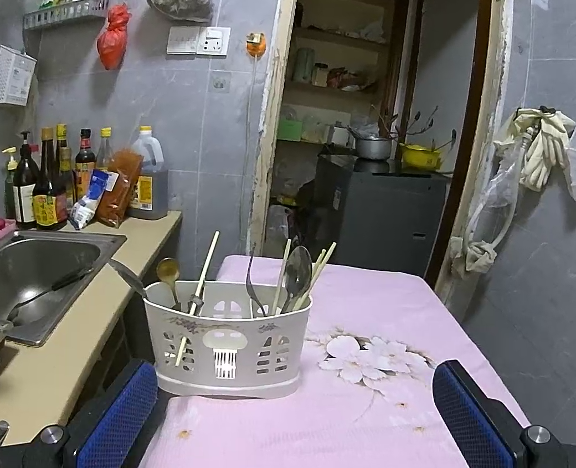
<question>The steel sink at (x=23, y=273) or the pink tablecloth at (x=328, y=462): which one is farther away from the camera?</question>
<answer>the steel sink</answer>
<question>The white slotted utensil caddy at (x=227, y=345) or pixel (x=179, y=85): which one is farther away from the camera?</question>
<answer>pixel (x=179, y=85)</answer>
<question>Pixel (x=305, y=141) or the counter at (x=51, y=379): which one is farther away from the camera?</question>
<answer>pixel (x=305, y=141)</answer>
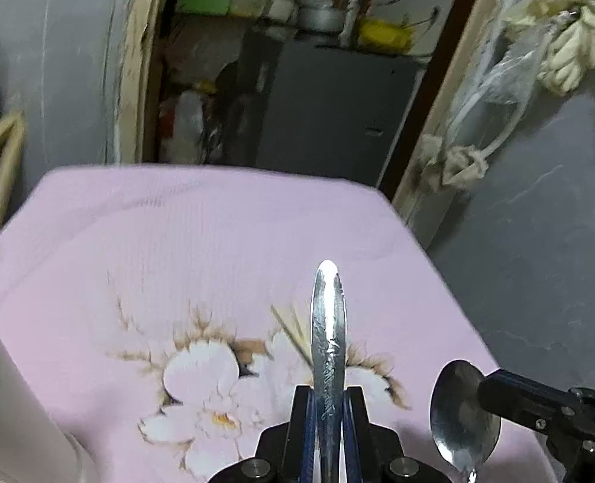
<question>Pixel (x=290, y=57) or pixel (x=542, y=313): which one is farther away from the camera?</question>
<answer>pixel (x=290, y=57)</answer>
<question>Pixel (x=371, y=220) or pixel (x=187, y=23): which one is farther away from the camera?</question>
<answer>pixel (x=187, y=23)</answer>
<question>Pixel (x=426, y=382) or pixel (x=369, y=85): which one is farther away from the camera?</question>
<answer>pixel (x=369, y=85)</answer>
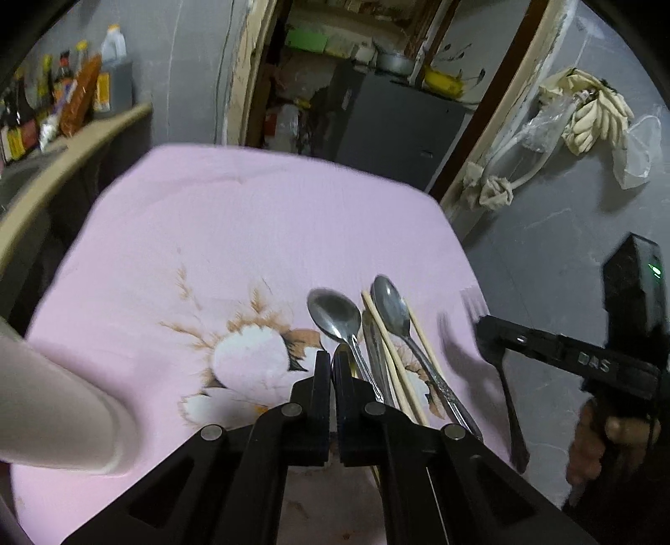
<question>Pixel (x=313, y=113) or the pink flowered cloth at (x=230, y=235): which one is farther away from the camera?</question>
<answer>pixel (x=313, y=113)</answer>
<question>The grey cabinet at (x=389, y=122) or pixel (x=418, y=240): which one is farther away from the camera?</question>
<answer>the grey cabinet at (x=389, y=122)</answer>
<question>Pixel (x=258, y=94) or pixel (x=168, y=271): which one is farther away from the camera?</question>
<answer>pixel (x=258, y=94)</answer>
